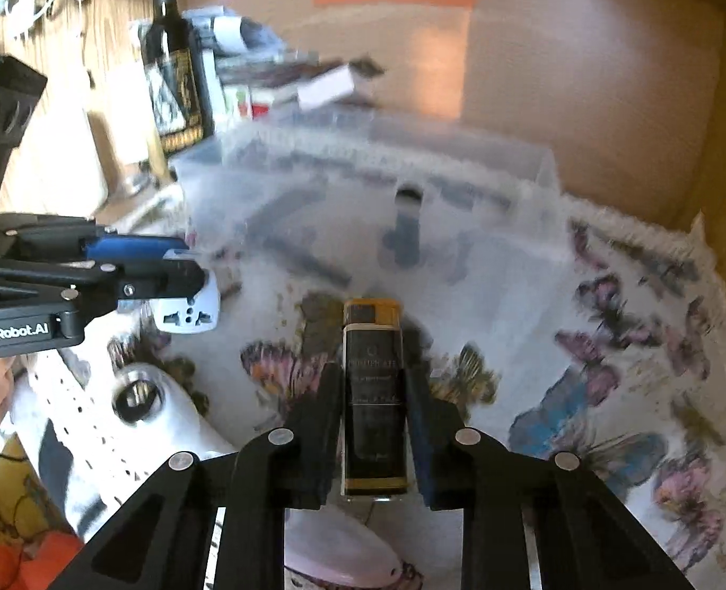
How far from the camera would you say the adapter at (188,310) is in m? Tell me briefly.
0.154 metres, roughly.
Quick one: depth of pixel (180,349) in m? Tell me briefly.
Somewhere near 0.172 metres.
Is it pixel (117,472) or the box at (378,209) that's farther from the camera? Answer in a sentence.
The box at (378,209) is the more distant one.
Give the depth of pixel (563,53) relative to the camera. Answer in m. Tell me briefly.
Roughly 0.234 metres from the viewpoint.
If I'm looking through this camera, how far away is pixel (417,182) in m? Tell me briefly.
Approximately 0.311 metres.
